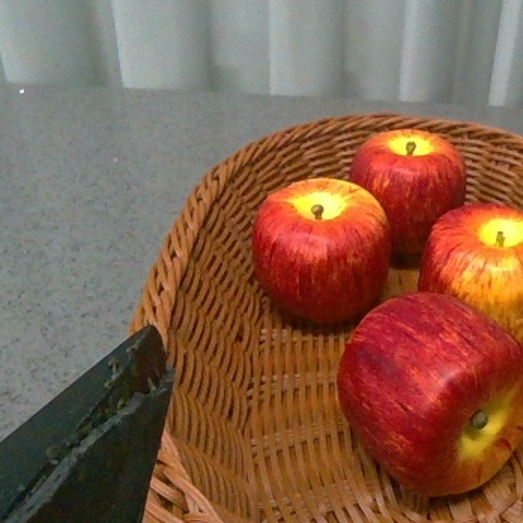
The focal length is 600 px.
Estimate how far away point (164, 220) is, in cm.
42.1
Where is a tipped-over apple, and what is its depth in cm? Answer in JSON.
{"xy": [435, 388], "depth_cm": 19.7}
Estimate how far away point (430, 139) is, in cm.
35.8
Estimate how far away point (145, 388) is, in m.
0.086
